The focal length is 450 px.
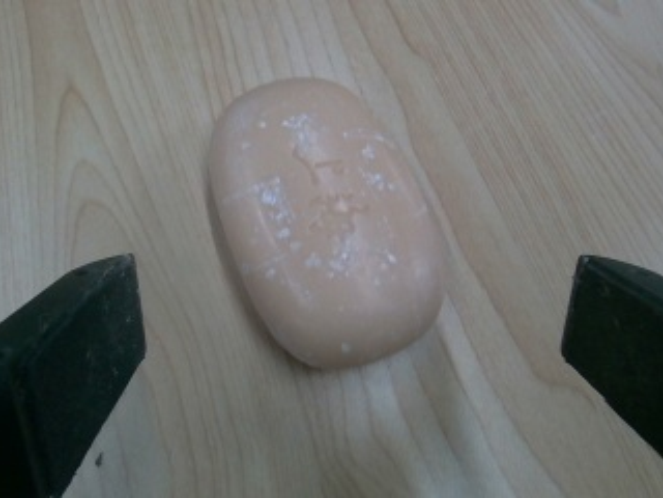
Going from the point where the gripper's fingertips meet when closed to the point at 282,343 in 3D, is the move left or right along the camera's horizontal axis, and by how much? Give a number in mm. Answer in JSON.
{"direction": "left", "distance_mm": 18}

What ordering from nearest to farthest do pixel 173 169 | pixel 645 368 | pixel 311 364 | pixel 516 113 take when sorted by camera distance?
pixel 645 368 → pixel 311 364 → pixel 173 169 → pixel 516 113

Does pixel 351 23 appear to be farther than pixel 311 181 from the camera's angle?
Yes

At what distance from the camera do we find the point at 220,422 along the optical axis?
126 mm

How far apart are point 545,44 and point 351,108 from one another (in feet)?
0.341

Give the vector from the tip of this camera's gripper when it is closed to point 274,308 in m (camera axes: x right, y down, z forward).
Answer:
(-0.020, 0.009, 0.006)

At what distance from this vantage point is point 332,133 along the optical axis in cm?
12.9

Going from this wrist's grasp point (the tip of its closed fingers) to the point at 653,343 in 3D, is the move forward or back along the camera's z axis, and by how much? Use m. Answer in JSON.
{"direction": "back", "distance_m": 0.040}

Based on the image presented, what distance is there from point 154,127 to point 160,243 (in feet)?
0.143

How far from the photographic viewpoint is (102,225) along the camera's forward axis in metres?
0.141

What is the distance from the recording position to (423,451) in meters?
0.129

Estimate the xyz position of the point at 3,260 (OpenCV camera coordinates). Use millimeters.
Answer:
(-101, 4, 134)

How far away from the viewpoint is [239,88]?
164mm

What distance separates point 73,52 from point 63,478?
0.154 m

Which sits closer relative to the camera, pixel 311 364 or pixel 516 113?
pixel 311 364

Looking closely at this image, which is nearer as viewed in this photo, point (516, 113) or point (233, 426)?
point (233, 426)

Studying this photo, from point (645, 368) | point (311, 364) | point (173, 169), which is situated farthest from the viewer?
point (173, 169)

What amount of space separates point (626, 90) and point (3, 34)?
0.240 meters

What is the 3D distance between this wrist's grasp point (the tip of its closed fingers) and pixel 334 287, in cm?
0.6

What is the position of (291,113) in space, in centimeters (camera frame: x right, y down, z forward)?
(-1.2, -3.9, 13.1)

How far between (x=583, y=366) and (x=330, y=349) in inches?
2.23

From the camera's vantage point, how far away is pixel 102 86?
0.158m

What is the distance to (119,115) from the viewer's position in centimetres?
15.5

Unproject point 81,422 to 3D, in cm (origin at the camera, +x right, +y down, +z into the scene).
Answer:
(-4.0, 2.8, 7.0)

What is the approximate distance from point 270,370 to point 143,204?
0.068 metres

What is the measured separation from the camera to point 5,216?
0.139 meters

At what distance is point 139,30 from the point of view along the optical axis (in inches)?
6.61
